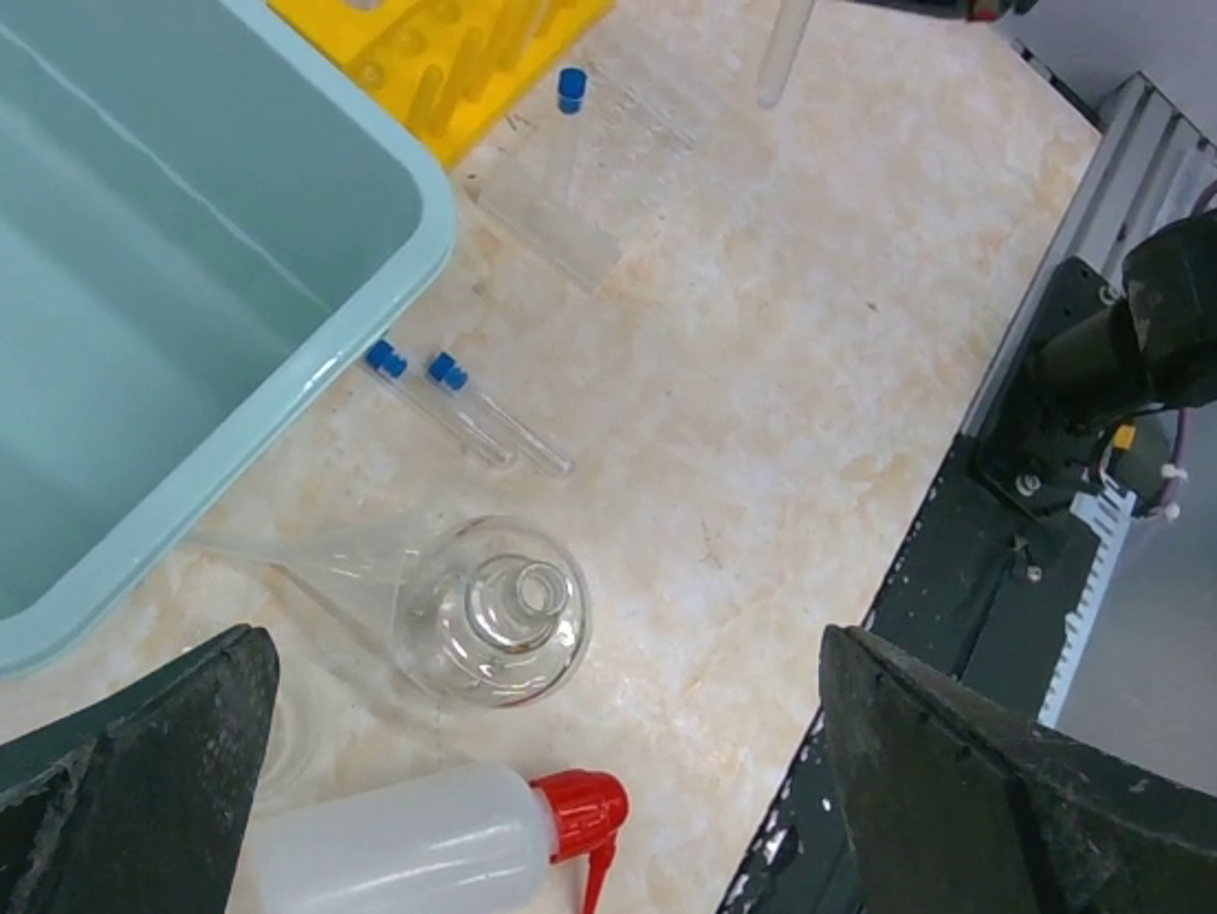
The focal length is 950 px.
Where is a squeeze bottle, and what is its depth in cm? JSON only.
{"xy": [381, 868], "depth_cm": 33.7}
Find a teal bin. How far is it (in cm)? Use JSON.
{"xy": [12, 236], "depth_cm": 39.8}
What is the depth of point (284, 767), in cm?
38.5
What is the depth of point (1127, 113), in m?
0.71
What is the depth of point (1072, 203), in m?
0.66
